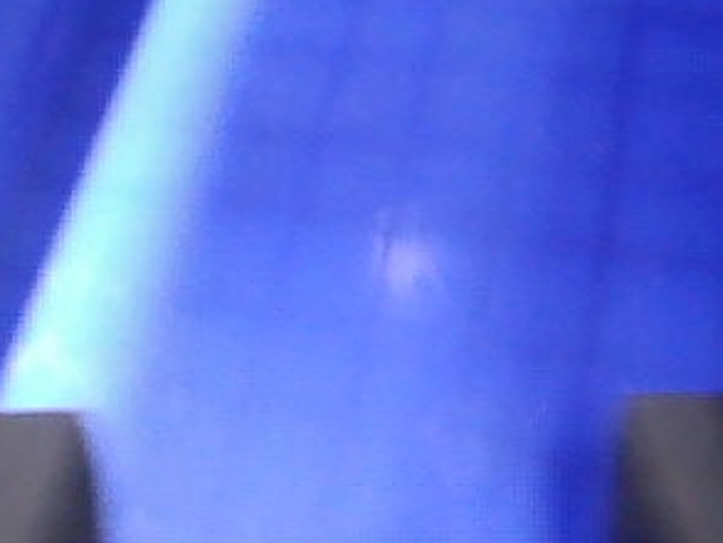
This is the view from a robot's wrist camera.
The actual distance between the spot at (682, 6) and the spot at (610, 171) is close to 70 mm.
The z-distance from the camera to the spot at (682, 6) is 400 mm.
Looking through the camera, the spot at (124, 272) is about 374 mm away.
